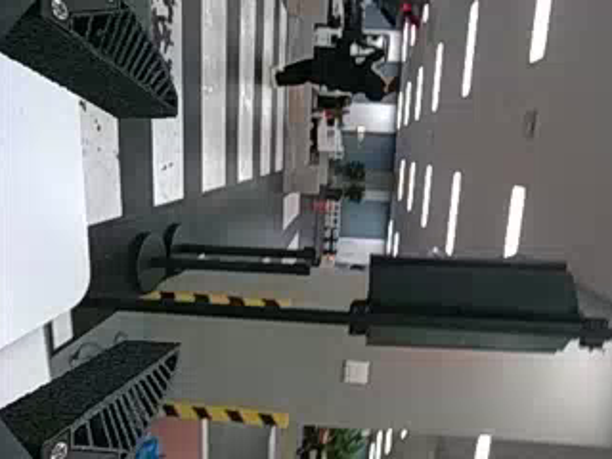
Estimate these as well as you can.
Quick sanity check: pixel [410, 417] more than 1 m out from the camera? (yes/no) -> yes
Checking: how far is pixel [505, 50] from my camera right now (metres)? -> 4.42 m
Which has the lower depth value, pixel [155, 224] or pixel [117, 121]? -> pixel [117, 121]
For this image, is the camera closer to pixel [519, 87] or not, when compared with pixel [396, 163]? (yes/no) -> yes
Camera-to-pixel [446, 247] range (metres)? -> 6.33 m
